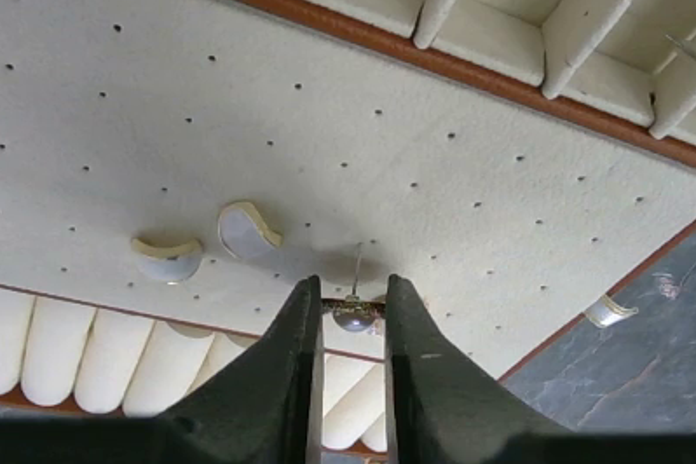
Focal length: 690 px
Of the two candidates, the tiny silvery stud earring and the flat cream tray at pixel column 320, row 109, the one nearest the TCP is the tiny silvery stud earring.
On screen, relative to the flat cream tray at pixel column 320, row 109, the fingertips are lower.
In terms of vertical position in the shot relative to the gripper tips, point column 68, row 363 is further down.
